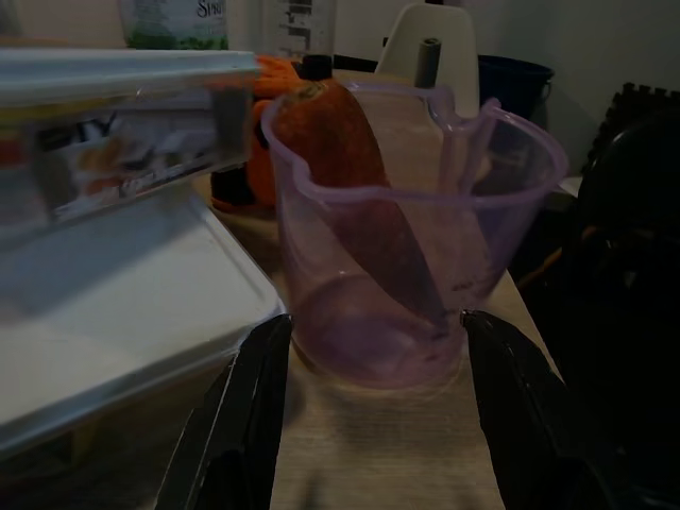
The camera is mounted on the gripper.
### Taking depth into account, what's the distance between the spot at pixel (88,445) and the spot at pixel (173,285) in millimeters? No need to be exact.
67 millimeters.

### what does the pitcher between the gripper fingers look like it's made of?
it looks like translucent plastic.

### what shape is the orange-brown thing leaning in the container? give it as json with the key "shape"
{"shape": "long and tapered"}

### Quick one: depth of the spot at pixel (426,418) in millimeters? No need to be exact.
192 millimeters.

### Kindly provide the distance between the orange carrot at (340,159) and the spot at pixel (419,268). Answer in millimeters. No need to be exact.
49 millimeters.

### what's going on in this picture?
a gripper with two dark fingers is facing a see-through pinkish-purple pitcher with a long orange-brown object inside, on a cluttered table in a dim room.

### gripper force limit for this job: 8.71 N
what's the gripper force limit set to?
8.71 N

